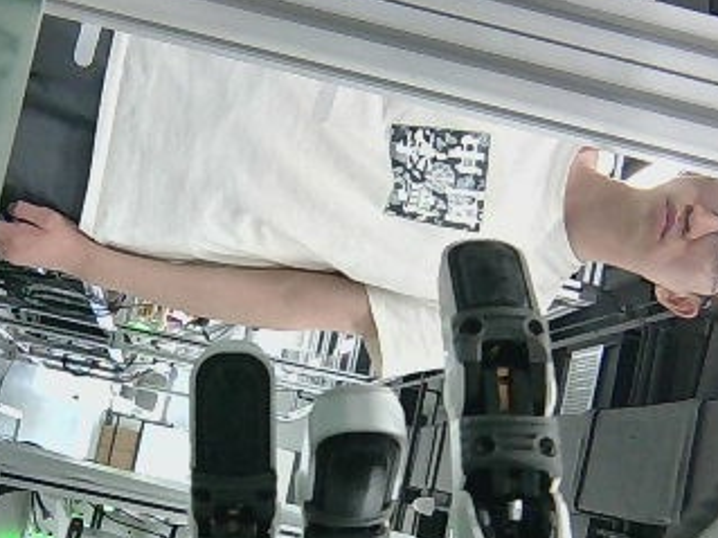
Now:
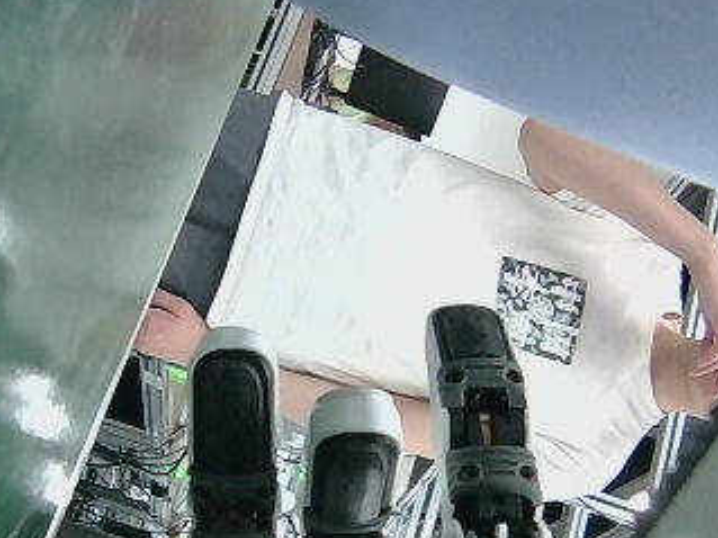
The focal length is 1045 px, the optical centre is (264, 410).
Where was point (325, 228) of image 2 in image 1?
[196, 111]
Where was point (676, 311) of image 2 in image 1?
[590, 147]
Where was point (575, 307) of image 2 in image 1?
[477, 168]
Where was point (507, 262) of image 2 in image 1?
[397, 130]
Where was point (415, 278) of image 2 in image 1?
[302, 156]
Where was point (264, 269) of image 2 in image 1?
[134, 163]
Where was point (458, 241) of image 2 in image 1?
[346, 109]
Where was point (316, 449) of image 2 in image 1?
on the gripper
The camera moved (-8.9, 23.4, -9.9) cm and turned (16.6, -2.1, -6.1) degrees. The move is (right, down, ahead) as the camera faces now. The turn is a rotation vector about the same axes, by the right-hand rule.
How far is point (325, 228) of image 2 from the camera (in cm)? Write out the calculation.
Match in image 1: (196, 111)
Lens distortion: small
Corrected for the turn = (196, 111) rotated by (-16.6, 2.1, 6.1) degrees = (252, 418)
Disparity in y = 418 - 228 = 190 px
Pixels from centre = 418 - 410 = 8 px
Depth = (focal length * move down - pixels from centre * move ahead) / disparity = (1045 * 23.4 - 8 * (-9.9)) / 190 = (24453 - (-79.2)) / 190 = 24532.2 / 190 = 129.1 cm
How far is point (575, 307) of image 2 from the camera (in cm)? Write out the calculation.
Match in image 1: (477, 168)
Lens distortion: small
Corrected for the turn = (477, 168) rotated by (-16.6, 2.1, 6.1) degrees = (521, 499)
Disparity in y = 499 - 307 = 192 px
Pixels from centre = 499 - 410 = 89 px
Depth = (focal length * move down - pixels from centre * move ahead) / disparity = (1045 * 23.4 - 89 * (-9.9)) / 192 = (24453 - (-881.1)) / 192 = 25334.1 / 192 = 131.9 cm
